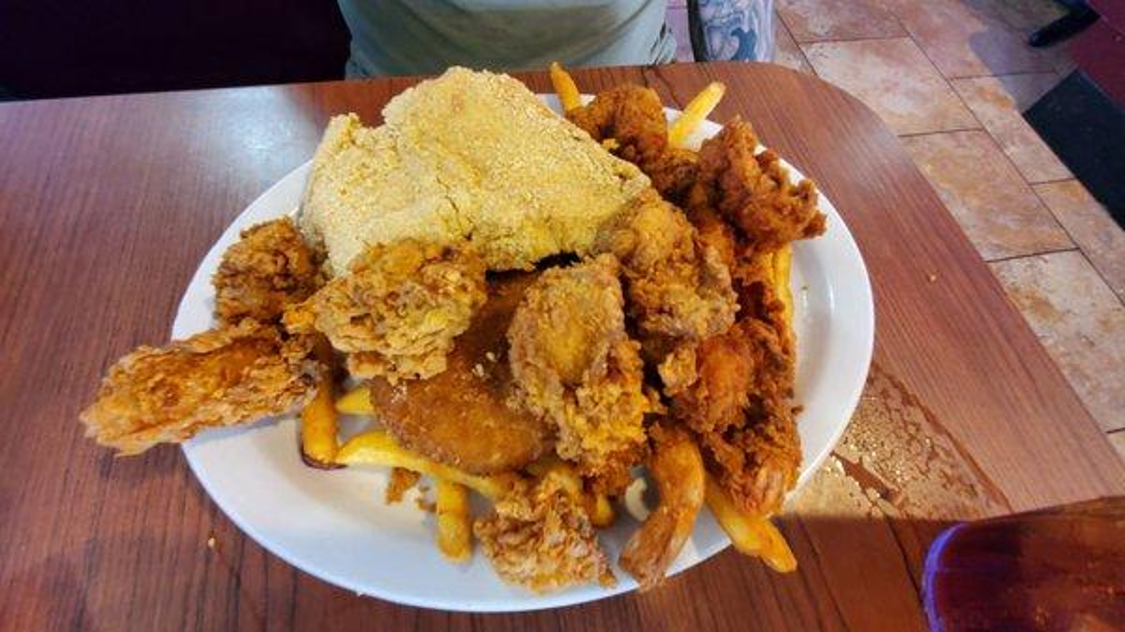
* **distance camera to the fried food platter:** 0.406 m
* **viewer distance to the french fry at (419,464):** 0.408 m
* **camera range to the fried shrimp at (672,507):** 0.375 m
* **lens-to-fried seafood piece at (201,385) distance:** 0.392 m
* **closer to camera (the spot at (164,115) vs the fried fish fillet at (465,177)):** The fried fish fillet at (465,177)
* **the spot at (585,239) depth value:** 0.442 m
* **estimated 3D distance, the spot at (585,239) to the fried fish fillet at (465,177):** 0.063 m
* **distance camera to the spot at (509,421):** 0.400 m
